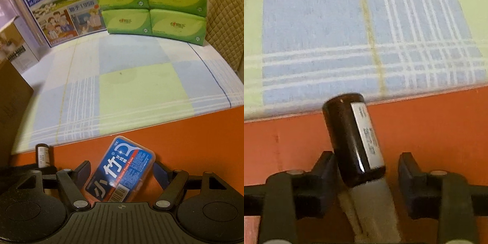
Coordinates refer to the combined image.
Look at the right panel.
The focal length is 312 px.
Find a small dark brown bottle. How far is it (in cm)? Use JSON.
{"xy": [355, 142], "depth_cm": 14.7}
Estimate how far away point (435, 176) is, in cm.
10.8
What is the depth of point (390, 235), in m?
0.155
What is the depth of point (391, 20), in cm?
21.3
